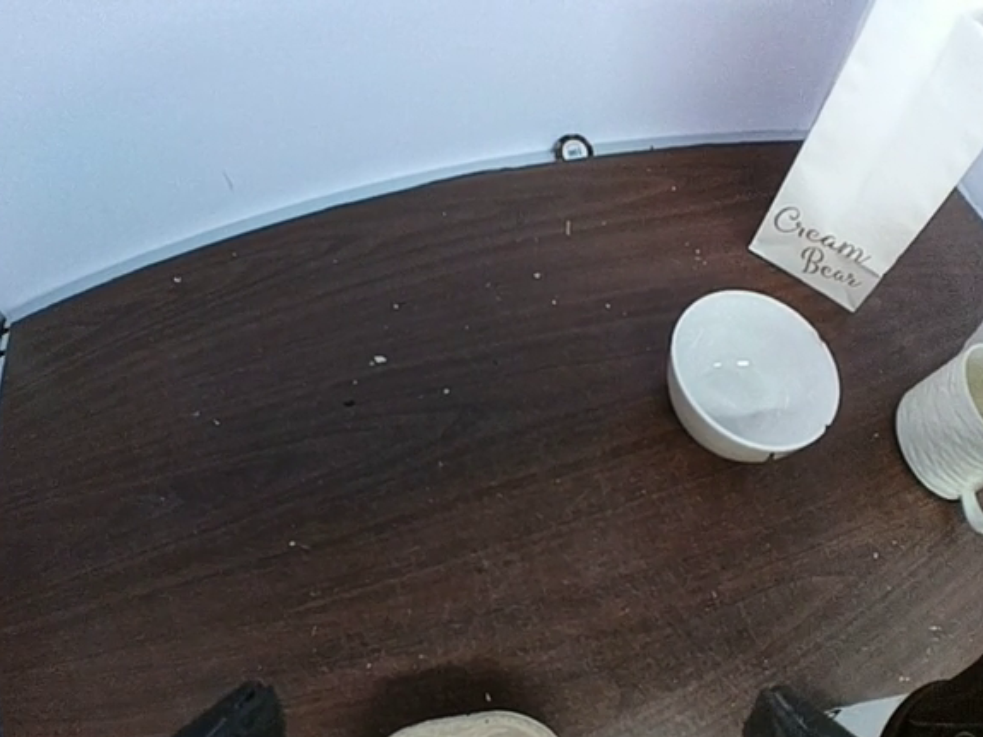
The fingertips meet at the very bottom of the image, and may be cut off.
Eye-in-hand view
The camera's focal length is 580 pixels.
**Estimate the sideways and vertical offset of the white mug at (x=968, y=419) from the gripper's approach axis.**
31.0 cm right, 3.6 cm down

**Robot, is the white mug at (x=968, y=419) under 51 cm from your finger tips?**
yes

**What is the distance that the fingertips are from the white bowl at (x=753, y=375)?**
34.9 cm

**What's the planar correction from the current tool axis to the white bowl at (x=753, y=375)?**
16.8 cm right, 3.8 cm down

